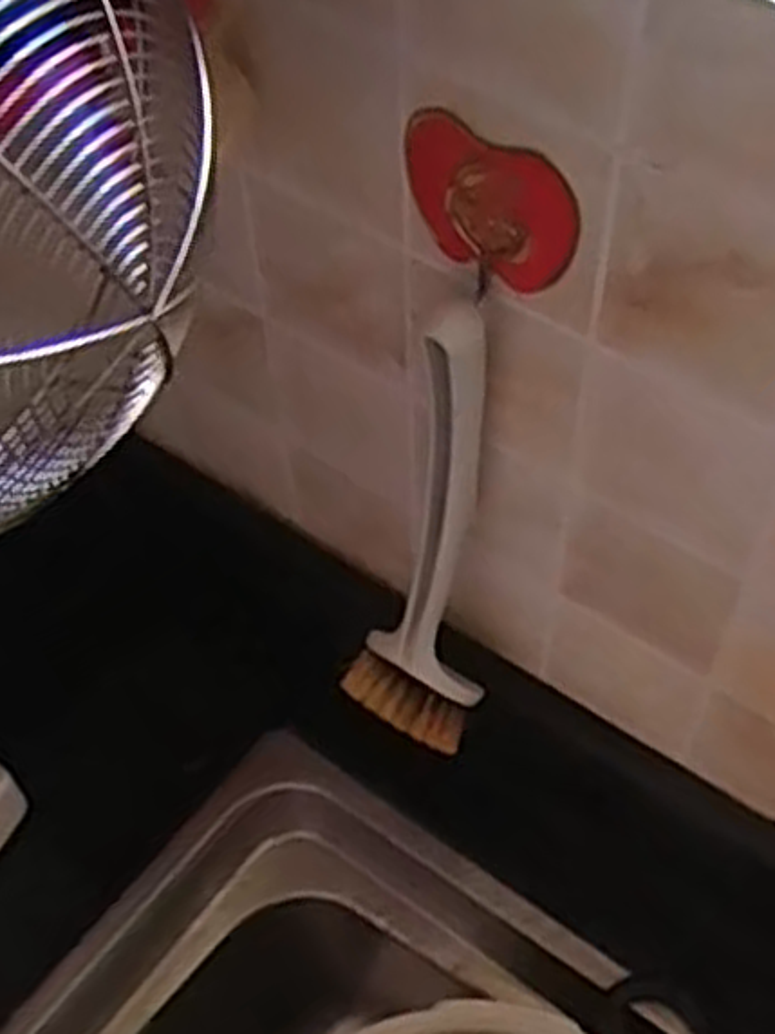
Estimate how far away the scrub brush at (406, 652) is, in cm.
46.2
